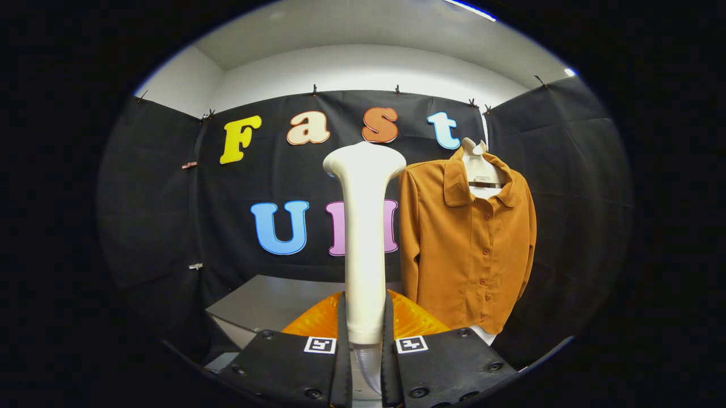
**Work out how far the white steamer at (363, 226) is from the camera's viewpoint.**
13.2 centimeters

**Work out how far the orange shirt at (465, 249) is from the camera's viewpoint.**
38.9 centimeters

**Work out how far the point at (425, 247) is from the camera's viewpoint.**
38.9 centimeters

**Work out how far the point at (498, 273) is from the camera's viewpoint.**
38.1 centimeters

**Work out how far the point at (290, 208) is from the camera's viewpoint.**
85.0 centimeters

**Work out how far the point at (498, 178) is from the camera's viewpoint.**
39.4 centimeters

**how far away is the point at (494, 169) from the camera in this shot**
40.0 centimeters

